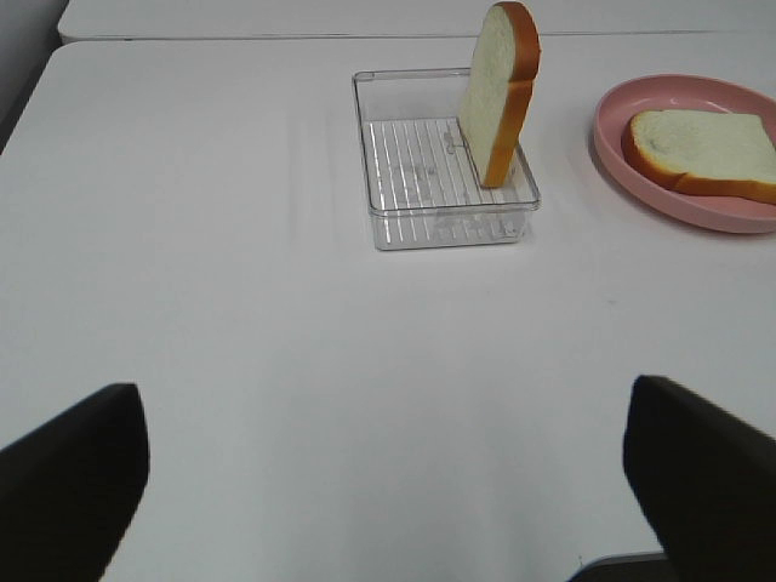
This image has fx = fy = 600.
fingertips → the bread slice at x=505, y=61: 0.40 metres
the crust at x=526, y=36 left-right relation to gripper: Right
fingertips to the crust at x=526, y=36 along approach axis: 0.37 metres
